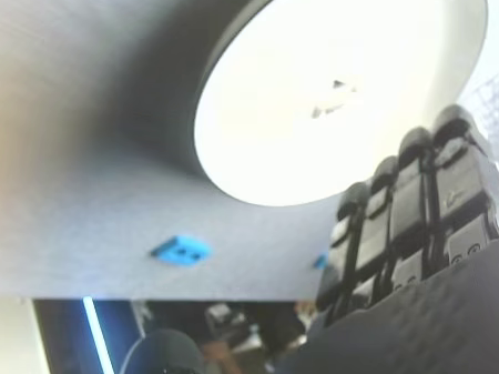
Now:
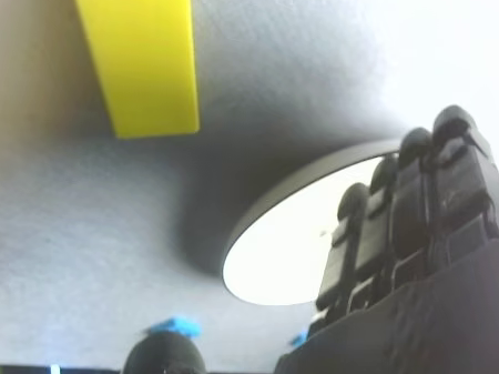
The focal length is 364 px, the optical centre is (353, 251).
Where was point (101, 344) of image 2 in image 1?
[108, 263]
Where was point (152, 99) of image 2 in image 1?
out of view
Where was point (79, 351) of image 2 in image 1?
[87, 270]
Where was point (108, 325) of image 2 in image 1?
[107, 240]
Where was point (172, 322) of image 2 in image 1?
[177, 236]
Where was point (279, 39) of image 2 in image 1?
out of view
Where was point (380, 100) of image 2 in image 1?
out of view
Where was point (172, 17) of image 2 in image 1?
out of view
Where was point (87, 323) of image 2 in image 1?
[83, 237]
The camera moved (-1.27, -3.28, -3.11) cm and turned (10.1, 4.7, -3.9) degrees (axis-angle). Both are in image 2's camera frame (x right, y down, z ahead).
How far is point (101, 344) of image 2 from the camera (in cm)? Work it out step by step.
Match in image 1: (108, 263)
Lens distortion: small
With the camera's turn undone = (108, 263) rotated by (-10.1, -4.7, 3.9) degrees = (54, 312)
Parallax in x = 54 - 101 = -47 px
Pixels from centre = 54 - 353 = -299 px
Depth = (focal length * move right - pixels from centre * move ahead) / parallax = (364 * (-1.27) - (-299) * (-3.11)) / (-47) = (-462.28 - 929.89) / (-47) = -1392.17 / (-47) = 29.6 cm
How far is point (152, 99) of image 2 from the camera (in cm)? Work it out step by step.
Match in image 1: out of view, so can't triangulate
Estimated depth ≈ 12.6 cm
